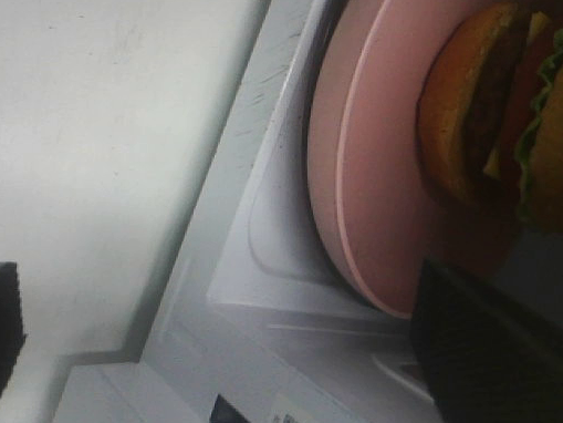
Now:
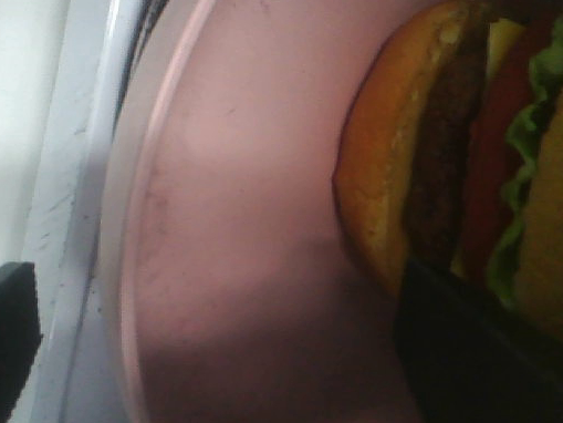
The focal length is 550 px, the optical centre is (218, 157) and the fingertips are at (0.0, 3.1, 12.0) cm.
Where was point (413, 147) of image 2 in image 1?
[476, 81]
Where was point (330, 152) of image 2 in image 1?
[419, 85]
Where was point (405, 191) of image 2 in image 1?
[468, 107]
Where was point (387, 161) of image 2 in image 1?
[461, 86]
